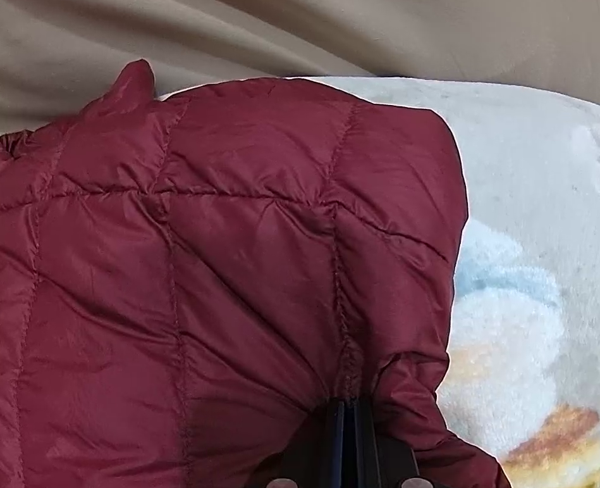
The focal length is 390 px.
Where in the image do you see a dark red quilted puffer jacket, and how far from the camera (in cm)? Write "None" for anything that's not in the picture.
(x=147, y=296), 13.3 centimetres

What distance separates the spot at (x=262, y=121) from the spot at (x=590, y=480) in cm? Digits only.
18.7

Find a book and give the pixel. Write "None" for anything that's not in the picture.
None

